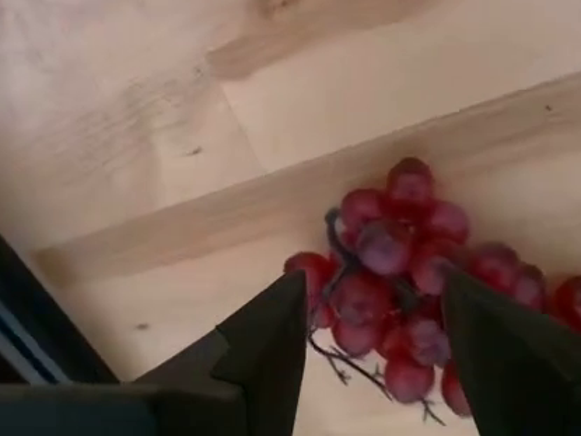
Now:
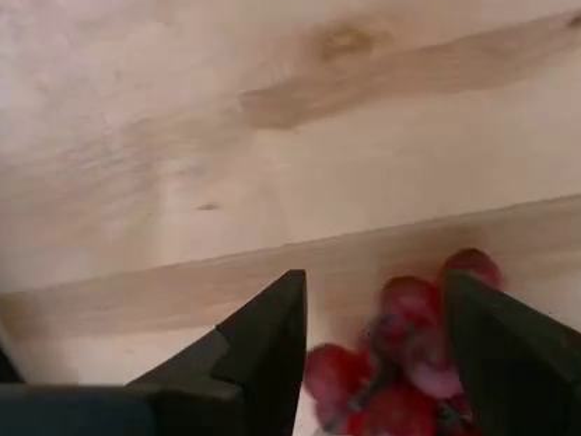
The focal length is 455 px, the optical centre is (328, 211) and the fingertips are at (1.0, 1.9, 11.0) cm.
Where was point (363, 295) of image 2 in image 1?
[327, 208]
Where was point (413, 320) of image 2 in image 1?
[365, 219]
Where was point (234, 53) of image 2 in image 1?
[195, 21]
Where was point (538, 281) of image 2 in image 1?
[465, 180]
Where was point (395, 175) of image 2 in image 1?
[338, 104]
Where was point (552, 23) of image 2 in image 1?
out of view
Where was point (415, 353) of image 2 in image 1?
[364, 242]
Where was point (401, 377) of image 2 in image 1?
[358, 264]
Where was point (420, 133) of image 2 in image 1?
[352, 66]
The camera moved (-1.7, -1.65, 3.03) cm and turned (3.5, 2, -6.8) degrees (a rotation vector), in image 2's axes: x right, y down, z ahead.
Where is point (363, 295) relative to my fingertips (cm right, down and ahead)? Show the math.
In image 1: (327, 208)
Lens distortion: small
Without the rotation = (327, 208) rotated by (-3.5, -2, 6.8) degrees = (310, 235)
Parallax in y = 235 - 295 = -60 px
Pixels from centre = 235 - 211 = 24 px
Depth = (focal length × move down - pixels from centre × move ahead) / parallax = (455 × (-1.65) - 24 × 3.03) / (-60) = (-750.75 - 72.72) / (-60) = -823.47 / (-60) = 13.7 cm
Right of the camera = (x - centre x) × depth / focal length = (363 - 328) × 13.7 / 455 = 1.1 cm
Down from the camera = (y - centre y) × depth / focal length = (295 - 211) × 13.7 / 455 = 2.5 cm
From the fingertips = (right, down, depth) - fingertips = (1.1, 2.5, 13.7) - (1.0, 1.9, 11.0) = (0.1, 0.6, 2.7) cm
Between the fingers? no
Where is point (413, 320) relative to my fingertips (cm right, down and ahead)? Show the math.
In image 1: (365, 219)
Lens distortion: small
Without the rotation = (365, 219) rotated by (-3.5, -2, 6.8) degrees = (346, 250)
Parallax in y = 250 - 320 = -70 px
Pixels from centre = 250 - 211 = 39 px
Depth = (focal length × move down - pixels from centre × move ahead) / parallax = (455 × (-1.65) - 39 × 3.03) / (-70) = (-750.75 - 118.17) / (-70) = -868.92 / (-70) = 12.4 cm
Right of the camera = (x - centre x) × depth / focal length = (413 - 328) × 12.4 / 455 = 2.3 cm
Down from the camera = (y - centre y) × depth / focal length = (320 - 211) × 12.4 / 455 = 3.0 cm
From the fingertips = (right, down, depth) - fingertips = (2.3, 3.0, 12.4) - (1.0, 1.9, 11.0) = (1.3, 1.1, 1.4) cm
Between the fingers? maybe
